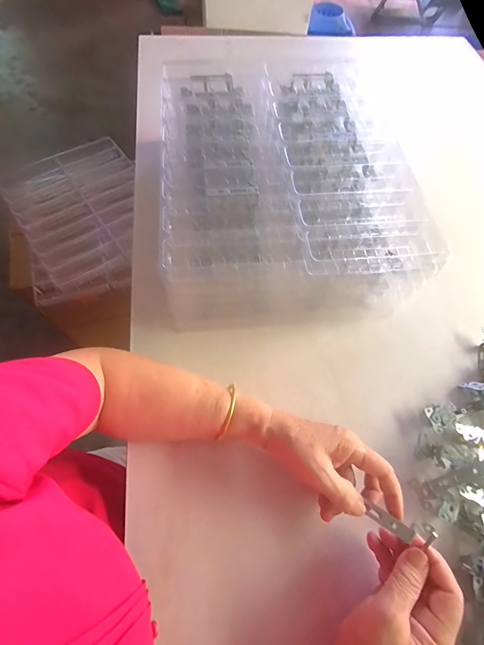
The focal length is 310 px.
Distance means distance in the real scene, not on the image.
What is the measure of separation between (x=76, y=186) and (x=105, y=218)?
15.4 cm

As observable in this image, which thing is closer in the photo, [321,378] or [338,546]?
[338,546]

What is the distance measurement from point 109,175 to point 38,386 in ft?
2.692

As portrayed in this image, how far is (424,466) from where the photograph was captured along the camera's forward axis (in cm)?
39.1

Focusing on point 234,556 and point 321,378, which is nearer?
point 234,556

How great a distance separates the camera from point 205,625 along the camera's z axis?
312 mm

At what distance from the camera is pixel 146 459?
37.5cm

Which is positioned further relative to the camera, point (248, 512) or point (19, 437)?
point (248, 512)

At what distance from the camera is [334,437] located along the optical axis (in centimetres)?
31.8

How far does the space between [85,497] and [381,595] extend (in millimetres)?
320

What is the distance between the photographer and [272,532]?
346mm

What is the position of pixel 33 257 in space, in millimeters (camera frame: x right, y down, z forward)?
(-535, -166, 793)

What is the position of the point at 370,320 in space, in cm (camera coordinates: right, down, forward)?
(19.6, -0.3, 47.4)

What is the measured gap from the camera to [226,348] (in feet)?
1.428

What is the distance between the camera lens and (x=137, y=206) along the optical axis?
0.558 meters

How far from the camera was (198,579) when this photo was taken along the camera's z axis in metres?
0.325

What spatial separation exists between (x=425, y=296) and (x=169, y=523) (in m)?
0.477

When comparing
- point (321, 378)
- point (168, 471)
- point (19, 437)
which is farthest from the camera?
point (321, 378)

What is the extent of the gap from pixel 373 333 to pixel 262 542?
0.313m

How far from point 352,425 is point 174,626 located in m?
0.287

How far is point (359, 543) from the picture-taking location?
0.338 meters

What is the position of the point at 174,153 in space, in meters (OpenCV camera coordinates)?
(-0.102, -0.257, 0.472)

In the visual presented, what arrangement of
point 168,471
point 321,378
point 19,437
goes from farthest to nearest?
point 321,378, point 168,471, point 19,437
